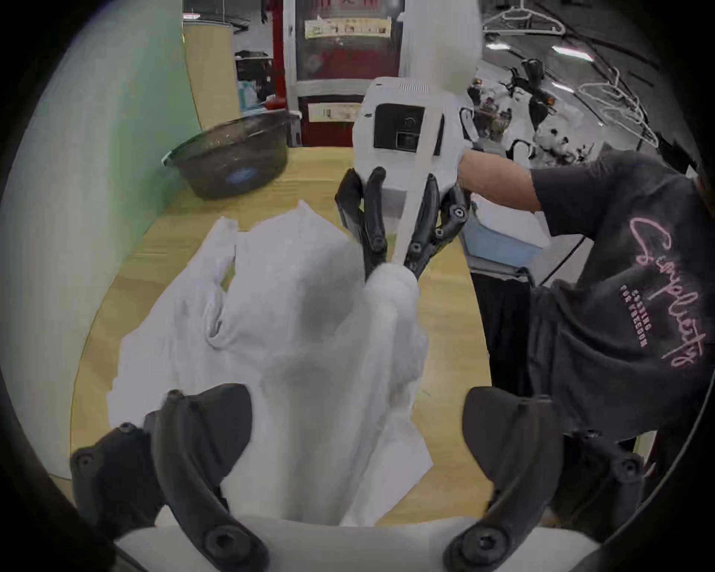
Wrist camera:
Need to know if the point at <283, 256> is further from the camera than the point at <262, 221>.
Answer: no
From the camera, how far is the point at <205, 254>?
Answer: Its depth is about 0.330 m.
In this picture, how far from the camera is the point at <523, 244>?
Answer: About 1.077 m from the camera.
